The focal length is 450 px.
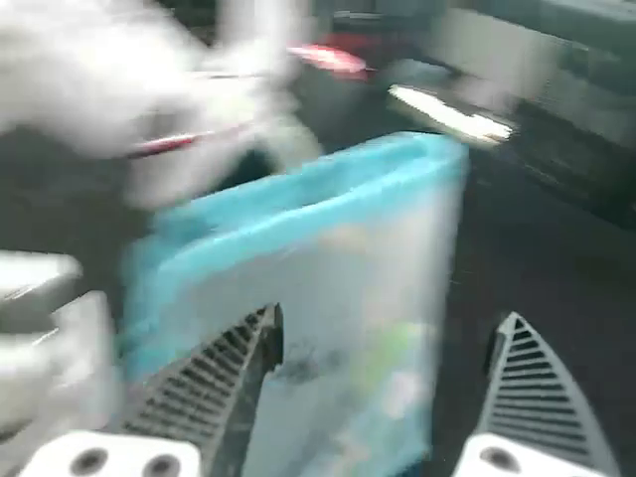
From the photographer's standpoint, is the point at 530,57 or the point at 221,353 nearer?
the point at 221,353

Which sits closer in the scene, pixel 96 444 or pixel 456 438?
pixel 96 444

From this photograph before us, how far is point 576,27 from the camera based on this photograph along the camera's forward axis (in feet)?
1.498

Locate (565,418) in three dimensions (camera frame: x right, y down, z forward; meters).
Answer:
(0.050, 0.037, 0.090)

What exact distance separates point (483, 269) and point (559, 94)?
272 millimetres

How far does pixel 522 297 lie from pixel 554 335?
1.49 inches

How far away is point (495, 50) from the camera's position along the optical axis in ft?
1.801

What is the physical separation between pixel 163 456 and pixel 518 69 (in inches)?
23.23

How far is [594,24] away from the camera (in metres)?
0.440

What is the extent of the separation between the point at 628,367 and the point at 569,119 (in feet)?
1.042

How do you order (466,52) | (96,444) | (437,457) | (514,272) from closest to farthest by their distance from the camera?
(96,444), (437,457), (514,272), (466,52)

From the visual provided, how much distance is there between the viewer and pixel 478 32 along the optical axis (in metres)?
0.549

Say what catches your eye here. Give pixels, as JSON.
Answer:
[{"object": "pouch", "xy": [329, 289]}]

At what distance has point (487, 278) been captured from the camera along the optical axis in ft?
1.275

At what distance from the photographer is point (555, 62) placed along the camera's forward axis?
0.506 meters

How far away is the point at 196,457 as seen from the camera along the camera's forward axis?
74 millimetres

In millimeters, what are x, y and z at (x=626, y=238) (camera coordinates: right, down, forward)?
(296, 4, 426)

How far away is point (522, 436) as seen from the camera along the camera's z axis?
8.6cm
